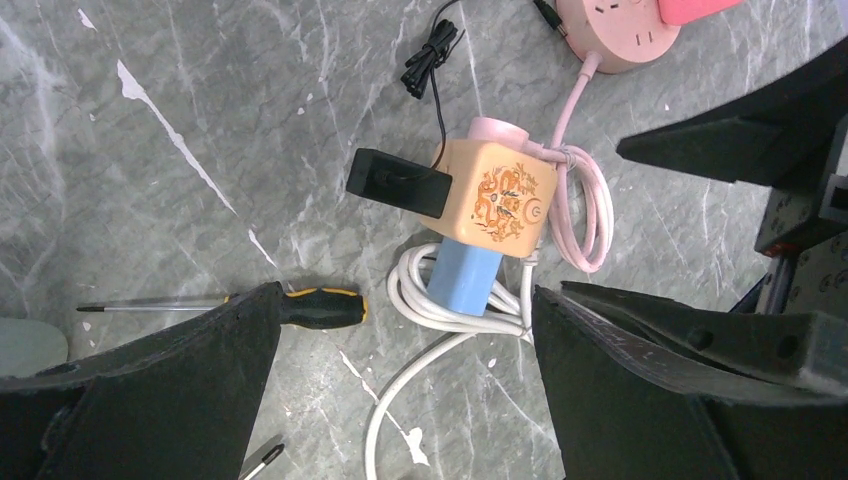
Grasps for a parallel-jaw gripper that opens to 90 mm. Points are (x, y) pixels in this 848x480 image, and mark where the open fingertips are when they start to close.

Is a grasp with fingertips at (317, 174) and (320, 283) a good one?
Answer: No

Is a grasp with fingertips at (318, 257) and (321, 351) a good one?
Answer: Yes

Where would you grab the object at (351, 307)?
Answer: [[325, 268], [326, 339]]

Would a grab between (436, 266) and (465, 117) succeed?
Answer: Yes

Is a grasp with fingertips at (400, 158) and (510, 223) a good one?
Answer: No

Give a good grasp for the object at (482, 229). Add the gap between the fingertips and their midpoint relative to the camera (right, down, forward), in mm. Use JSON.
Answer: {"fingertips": [[431, 255], [484, 131]], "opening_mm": 79, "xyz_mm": [21, -29, 254]}

